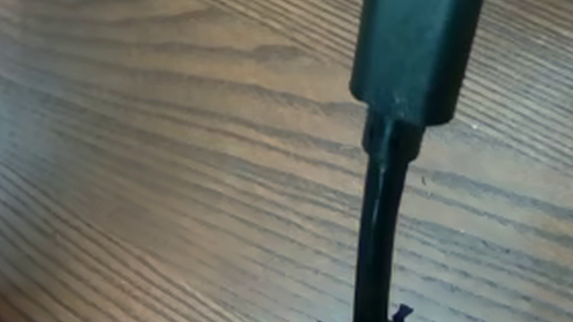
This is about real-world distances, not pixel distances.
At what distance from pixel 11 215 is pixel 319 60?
7.44 inches

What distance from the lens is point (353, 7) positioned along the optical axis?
275mm

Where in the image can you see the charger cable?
(380,249)

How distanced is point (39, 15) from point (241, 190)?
146mm

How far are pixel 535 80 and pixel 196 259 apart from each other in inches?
6.72

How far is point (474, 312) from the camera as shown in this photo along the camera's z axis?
10.14 inches

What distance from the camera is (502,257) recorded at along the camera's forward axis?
0.252 metres

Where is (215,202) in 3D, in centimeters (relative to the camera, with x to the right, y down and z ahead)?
(-3.1, 1.9, 30.9)

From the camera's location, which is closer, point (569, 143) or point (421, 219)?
point (569, 143)

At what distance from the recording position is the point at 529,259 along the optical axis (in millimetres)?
247

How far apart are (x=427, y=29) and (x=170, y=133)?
0.249 m

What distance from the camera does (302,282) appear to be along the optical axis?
0.291 meters

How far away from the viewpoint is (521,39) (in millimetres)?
245

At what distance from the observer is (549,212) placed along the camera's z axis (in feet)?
0.796

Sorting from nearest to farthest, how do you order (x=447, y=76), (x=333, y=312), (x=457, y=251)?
(x=447, y=76) < (x=457, y=251) < (x=333, y=312)

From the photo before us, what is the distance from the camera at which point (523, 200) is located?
0.247 m

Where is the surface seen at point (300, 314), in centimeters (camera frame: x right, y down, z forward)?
(0.7, 6.6, 29.2)

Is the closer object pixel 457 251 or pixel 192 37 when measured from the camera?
pixel 457 251
